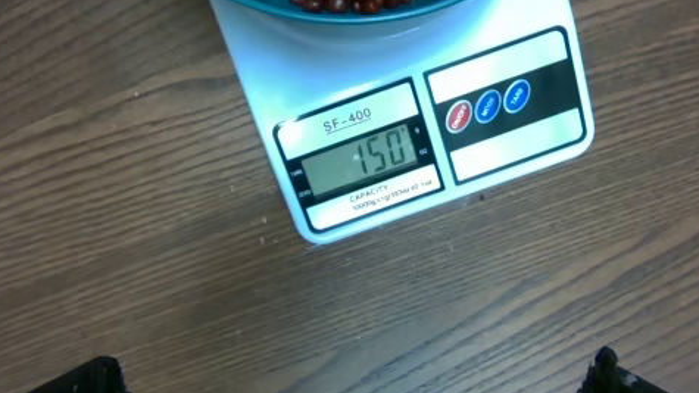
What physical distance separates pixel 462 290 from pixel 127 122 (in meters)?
0.193

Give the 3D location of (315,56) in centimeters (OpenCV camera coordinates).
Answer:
(-1.5, -6.2, 21.7)

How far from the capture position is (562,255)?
252 mm

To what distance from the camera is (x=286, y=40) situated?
0.708 ft

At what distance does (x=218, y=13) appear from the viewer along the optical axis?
215 millimetres

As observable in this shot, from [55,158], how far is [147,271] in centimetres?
7.3

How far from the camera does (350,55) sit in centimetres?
21.7

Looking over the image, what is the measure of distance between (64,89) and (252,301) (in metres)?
0.141

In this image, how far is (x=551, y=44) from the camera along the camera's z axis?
0.720ft

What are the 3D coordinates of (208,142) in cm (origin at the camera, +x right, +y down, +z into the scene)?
(-7.1, -2.7, 24.4)

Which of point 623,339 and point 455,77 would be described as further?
point 623,339

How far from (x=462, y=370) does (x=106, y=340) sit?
194 mm

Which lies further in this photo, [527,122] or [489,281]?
[489,281]

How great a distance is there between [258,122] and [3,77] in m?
0.131

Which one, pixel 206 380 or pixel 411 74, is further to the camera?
pixel 206 380

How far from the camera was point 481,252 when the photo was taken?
25.1 cm

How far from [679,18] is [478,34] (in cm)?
11.2

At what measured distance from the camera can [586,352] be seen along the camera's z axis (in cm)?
25.8

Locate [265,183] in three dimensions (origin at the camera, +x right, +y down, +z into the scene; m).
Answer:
(-0.043, -0.007, 0.247)

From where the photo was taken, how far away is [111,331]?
254 millimetres

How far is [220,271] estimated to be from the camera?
9.89 inches
